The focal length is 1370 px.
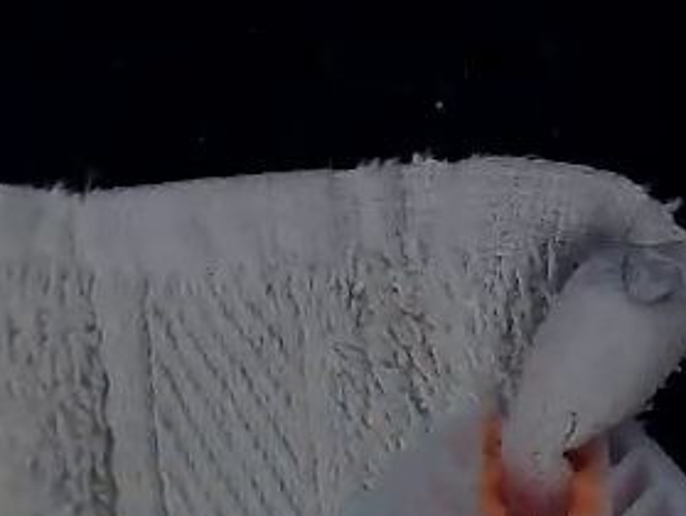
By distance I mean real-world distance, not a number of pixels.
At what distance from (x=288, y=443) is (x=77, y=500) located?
0.089 ft

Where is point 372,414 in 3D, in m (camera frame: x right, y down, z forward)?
(0.003, 0.014, 0.123)

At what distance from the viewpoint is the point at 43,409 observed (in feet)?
0.46

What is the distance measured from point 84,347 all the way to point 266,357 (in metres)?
0.02

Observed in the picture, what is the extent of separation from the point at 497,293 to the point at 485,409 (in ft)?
0.03

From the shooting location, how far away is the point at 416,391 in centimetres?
12.1

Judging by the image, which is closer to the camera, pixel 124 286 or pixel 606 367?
pixel 606 367

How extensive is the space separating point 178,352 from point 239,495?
15 millimetres

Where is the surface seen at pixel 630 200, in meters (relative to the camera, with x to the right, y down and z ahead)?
(0.024, -0.005, 0.113)

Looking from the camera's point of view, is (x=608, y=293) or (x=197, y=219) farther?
(x=197, y=219)

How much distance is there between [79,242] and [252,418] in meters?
0.03

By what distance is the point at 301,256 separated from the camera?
12.6 centimetres

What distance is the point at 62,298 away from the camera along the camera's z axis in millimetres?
139

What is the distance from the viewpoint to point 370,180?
0.12 metres

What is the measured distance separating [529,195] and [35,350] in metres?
0.06

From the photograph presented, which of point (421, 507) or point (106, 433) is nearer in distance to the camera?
point (421, 507)

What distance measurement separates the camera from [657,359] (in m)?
0.11

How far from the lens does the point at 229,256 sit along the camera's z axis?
130mm

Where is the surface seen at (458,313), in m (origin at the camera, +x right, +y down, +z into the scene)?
(0.010, 0.005, 0.119)

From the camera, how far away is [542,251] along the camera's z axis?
116mm

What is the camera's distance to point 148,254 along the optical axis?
134 mm
